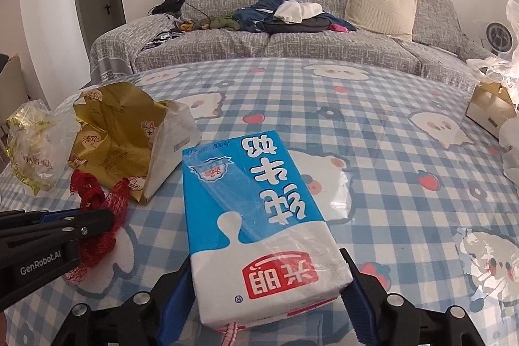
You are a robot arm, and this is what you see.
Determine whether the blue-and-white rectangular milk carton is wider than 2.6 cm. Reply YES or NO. YES
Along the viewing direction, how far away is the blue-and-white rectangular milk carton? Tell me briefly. 9.4 cm or so.
